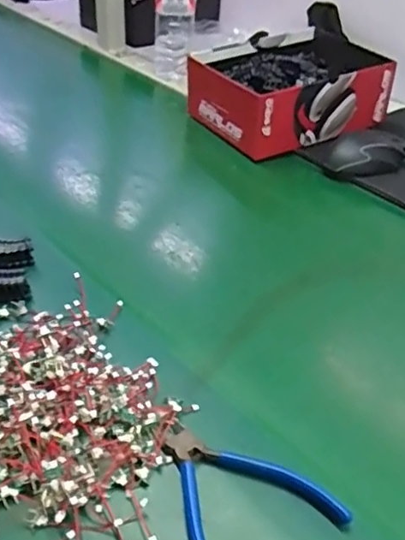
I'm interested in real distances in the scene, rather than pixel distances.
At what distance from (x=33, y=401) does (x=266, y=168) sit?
1.734 ft

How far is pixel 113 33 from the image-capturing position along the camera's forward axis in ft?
4.06

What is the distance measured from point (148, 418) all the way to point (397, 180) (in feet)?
1.74

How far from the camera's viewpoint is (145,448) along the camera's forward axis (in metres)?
0.42

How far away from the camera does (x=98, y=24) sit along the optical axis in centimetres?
123.4

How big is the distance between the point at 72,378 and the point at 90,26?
1030 millimetres

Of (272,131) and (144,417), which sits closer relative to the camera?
(144,417)

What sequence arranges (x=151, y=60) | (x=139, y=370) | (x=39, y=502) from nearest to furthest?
1. (x=39, y=502)
2. (x=139, y=370)
3. (x=151, y=60)

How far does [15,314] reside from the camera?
537 mm

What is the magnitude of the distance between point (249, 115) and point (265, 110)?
0.144ft

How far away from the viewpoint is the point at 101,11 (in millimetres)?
1209

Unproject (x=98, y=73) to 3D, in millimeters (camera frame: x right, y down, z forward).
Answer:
(-208, -391, 1230)

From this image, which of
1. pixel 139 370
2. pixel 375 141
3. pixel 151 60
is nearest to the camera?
pixel 139 370

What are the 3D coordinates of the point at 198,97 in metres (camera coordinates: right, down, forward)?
(-0.007, -0.266, 0.952)

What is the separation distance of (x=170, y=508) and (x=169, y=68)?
2.823 ft

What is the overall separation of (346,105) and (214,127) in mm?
192

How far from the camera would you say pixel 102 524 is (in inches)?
15.21

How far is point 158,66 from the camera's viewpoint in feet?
3.57

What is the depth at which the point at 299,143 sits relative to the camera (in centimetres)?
86.1

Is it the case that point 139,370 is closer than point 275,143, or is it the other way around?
point 139,370

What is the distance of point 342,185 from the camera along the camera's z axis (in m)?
0.81

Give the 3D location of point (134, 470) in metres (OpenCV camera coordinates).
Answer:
(-0.049, 0.142, 0.412)

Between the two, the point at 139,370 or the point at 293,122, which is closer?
the point at 139,370
